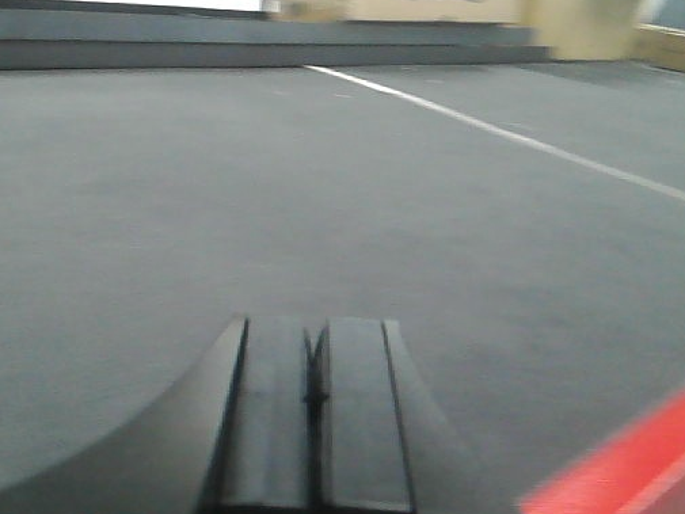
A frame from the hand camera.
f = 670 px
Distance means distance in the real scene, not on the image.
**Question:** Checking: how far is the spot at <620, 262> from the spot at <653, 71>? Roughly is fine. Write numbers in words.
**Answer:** one thousand two hundred sixty-nine millimetres

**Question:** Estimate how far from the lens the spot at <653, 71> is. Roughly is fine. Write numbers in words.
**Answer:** one thousand six hundred thirty-two millimetres

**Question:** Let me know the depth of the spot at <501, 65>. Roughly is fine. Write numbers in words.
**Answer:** one thousand three hundred ninety-nine millimetres

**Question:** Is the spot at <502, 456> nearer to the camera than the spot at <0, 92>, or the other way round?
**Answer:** the spot at <502, 456>

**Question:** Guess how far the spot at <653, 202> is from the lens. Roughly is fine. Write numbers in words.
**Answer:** seven hundred twenty millimetres

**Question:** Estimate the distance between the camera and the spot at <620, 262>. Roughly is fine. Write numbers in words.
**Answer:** five hundred sixty millimetres

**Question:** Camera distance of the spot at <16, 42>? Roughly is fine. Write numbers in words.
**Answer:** nine hundred twenty-five millimetres

